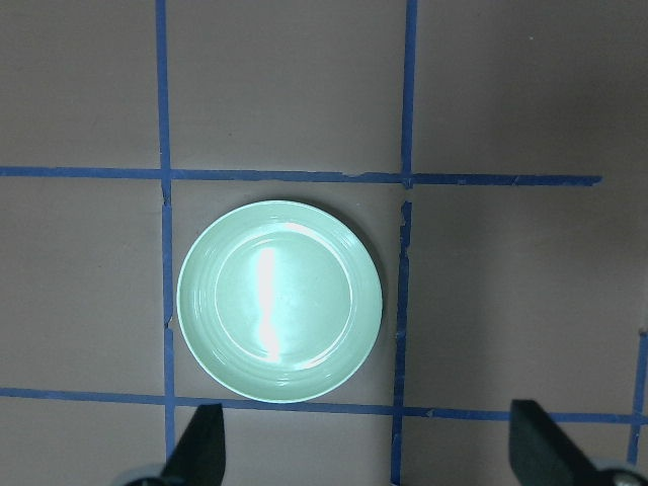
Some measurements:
Q1. Suppose you drive the end effector forward by 0.5 m. Would you still come up short of the green plate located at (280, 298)? Return a boolean.
A1. false

Q2. Tell me the sideways distance I'd have to cover to line up with the green plate. Give it in meters.
A2. left by 0.062

